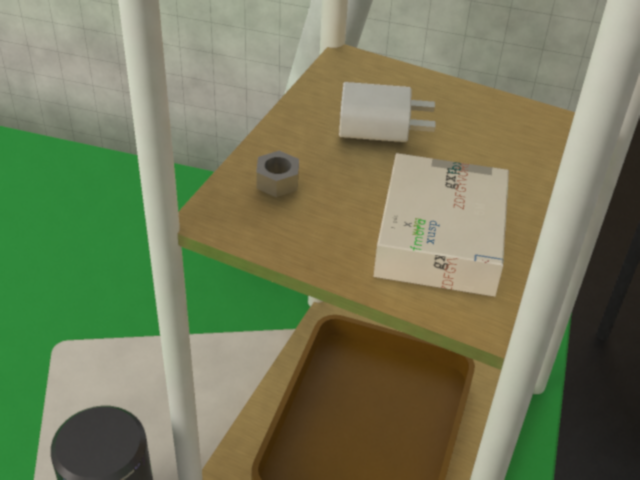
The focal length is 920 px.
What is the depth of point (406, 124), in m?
0.60
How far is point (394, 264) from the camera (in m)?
0.51
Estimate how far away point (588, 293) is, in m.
2.14
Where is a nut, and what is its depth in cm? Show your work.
Position in the image: (277, 173)
Edge pixels: (256, 174), (298, 174)
Span in the image = 298 − 256 = 42 px
Actual span ≈ 2.6 cm
Distance from the camera = focal length × actual span ÷ span in the image = 920 × 2.6 ÷ 42 = 57.0 cm
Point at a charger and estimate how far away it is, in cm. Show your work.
Position in the image: (381, 112)
Edge pixels: (386, 140), (390, 86)
Span in the image = √((390 − 386)² + (140 − 86)²) = 54 px
Actual span ≈ 3.7 cm
Distance from the camera = focal length × actual span ÷ span in the image = 920 × 3.7 ÷ 54 = 63.0 cm
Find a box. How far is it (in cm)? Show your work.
Position in the image: (444, 225)
Edge pixels: (383, 215), (504, 233)
Span in the image = √((504 − 383)² + (233 − 215)²) = 122 px
Actual span ≈ 6.8 cm
Distance from the camera = focal length × actual span ÷ span in the image = 920 × 6.8 ÷ 122 = 51.3 cm
